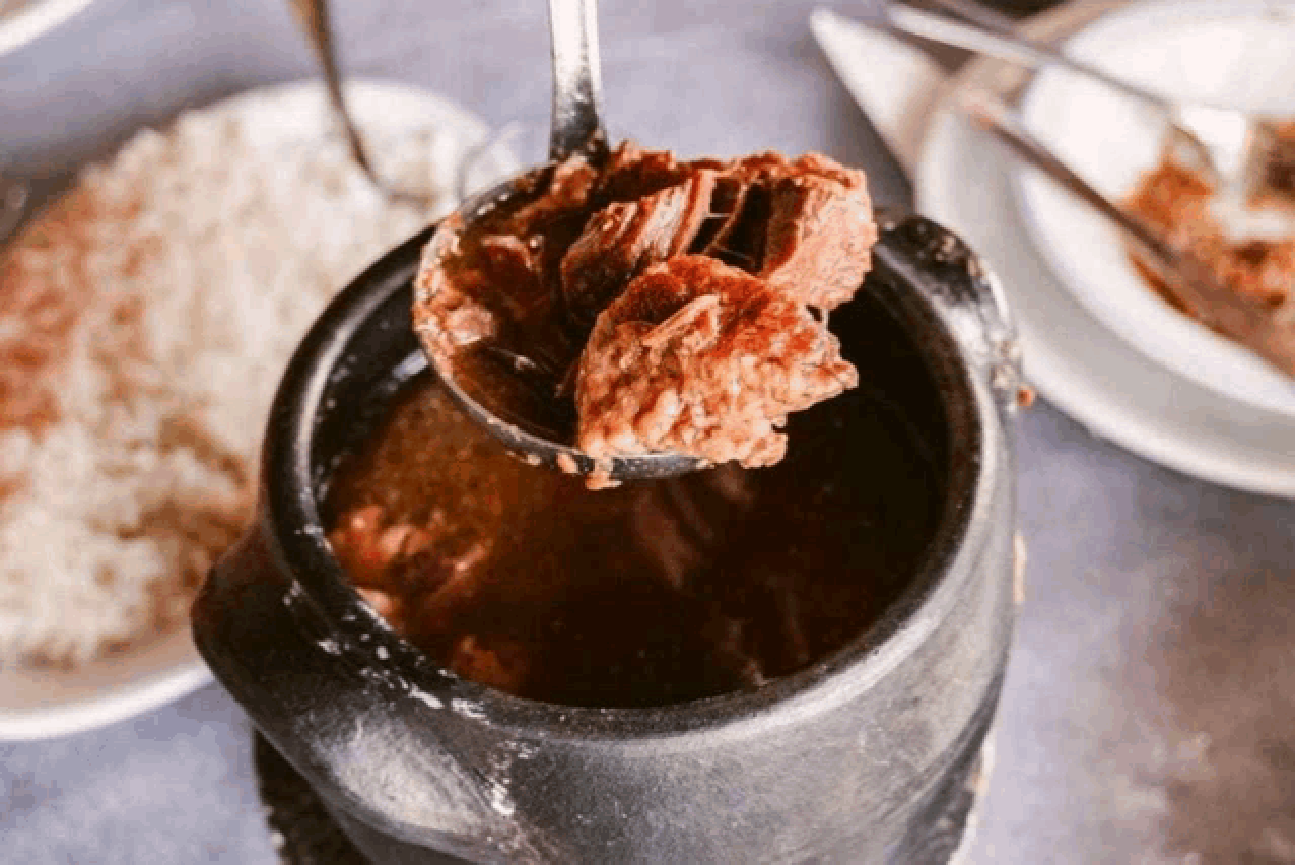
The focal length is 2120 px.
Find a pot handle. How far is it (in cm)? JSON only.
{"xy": [959, 297], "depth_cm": 51.4}
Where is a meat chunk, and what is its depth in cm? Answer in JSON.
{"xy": [703, 366], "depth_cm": 41.0}
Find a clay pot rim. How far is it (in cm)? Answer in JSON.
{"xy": [607, 723], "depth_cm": 43.3}
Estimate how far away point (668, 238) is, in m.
0.441
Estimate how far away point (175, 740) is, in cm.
64.2
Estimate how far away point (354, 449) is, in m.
0.535
